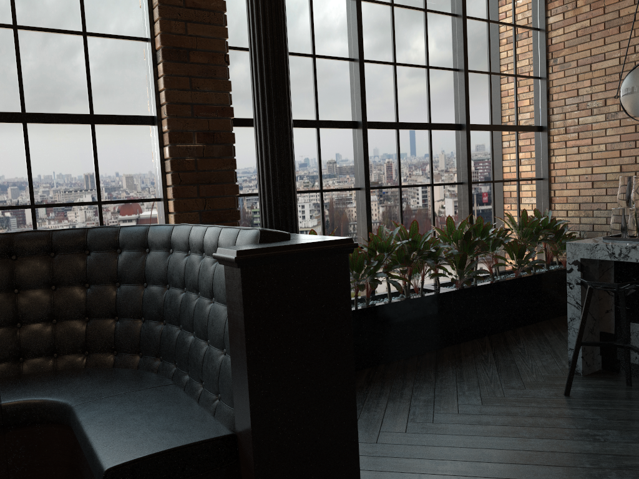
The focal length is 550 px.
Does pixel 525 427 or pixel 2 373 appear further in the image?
pixel 525 427

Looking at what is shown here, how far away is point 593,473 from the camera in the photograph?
2.48 meters

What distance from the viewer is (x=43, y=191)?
3.43 metres

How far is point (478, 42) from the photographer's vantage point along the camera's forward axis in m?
5.40

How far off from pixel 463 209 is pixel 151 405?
3.89 meters

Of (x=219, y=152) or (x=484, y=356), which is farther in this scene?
(x=484, y=356)

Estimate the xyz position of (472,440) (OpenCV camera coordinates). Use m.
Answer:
(0.79, 1.04, 2.86)

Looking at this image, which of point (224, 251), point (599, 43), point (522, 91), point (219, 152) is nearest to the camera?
point (224, 251)

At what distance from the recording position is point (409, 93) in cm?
497

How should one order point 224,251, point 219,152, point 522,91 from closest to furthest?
1. point 224,251
2. point 219,152
3. point 522,91

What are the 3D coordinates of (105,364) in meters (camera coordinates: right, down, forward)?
(-1.09, 0.64, 2.81)

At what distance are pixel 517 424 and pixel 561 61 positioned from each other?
4165mm

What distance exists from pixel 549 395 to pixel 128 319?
8.26 feet

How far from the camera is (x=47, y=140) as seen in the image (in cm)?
343

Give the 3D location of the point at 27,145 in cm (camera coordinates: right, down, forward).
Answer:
(-177, -57, 337)

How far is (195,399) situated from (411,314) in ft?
7.79

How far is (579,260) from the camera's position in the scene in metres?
3.64

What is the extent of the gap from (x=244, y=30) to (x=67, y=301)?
2362 millimetres

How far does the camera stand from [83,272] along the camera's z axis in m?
2.88

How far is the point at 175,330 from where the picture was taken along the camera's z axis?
2.59m

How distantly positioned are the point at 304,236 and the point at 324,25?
2838mm

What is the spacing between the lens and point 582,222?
5.69 metres

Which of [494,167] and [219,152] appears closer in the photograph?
[219,152]
